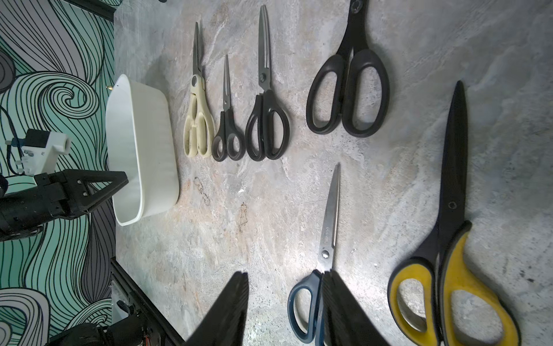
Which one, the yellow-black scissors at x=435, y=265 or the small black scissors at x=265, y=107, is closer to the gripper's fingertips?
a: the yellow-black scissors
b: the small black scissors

a: the yellow-black scissors

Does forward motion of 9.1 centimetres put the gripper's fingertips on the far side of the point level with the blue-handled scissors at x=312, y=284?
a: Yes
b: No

a: Yes

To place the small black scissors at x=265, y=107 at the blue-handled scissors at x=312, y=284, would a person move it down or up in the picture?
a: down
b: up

a: down

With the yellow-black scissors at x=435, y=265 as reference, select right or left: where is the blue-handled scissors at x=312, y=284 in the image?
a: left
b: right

a: left

